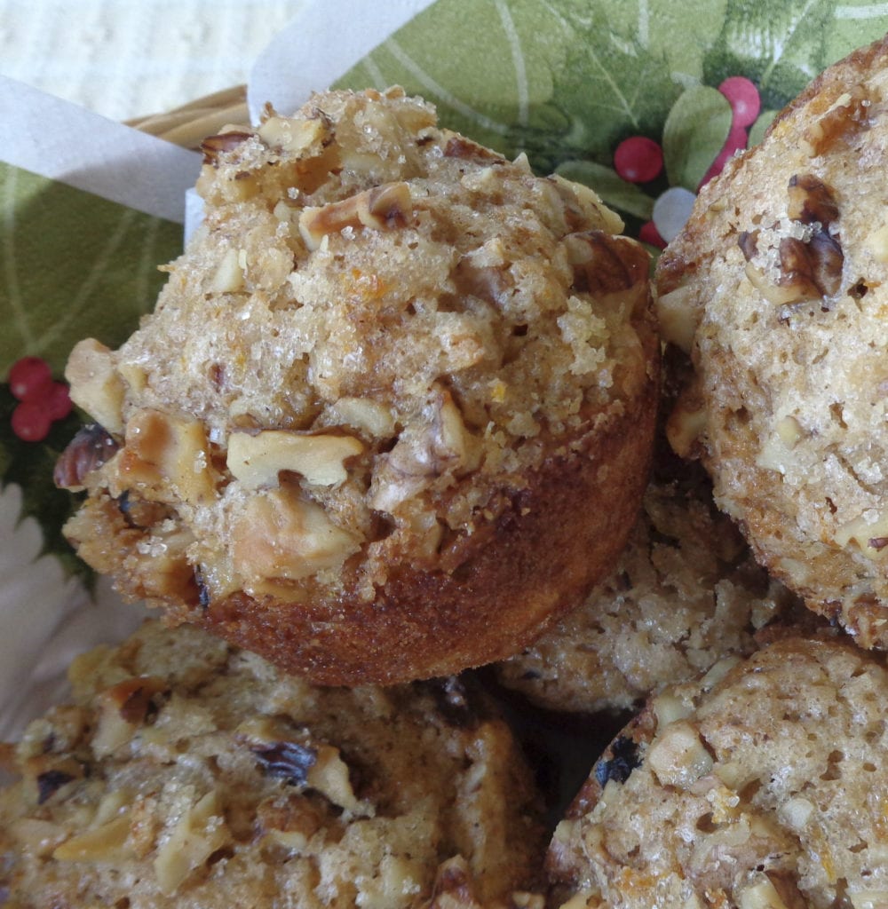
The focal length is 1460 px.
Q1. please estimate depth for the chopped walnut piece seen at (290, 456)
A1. It's about 6.2 inches away.

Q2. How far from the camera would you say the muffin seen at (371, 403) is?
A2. 6.2 inches or so.

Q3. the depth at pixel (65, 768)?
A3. 7.3 inches from the camera.

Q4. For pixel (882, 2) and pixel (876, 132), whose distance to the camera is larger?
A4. Pixel (882, 2) is further away.

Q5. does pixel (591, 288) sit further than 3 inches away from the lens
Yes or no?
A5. yes

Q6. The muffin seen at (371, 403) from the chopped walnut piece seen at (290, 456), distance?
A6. Roughly 0.4 inches in a straight line.

